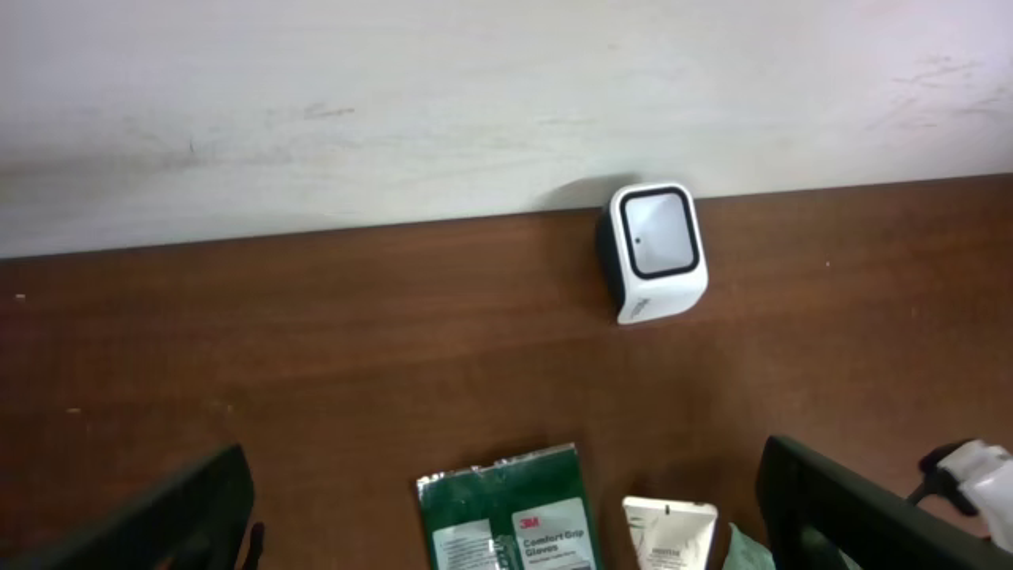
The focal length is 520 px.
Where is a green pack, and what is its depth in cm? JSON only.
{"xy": [504, 512], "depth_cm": 43.7}
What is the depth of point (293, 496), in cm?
44.0
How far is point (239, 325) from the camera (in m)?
0.493
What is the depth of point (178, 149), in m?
0.398
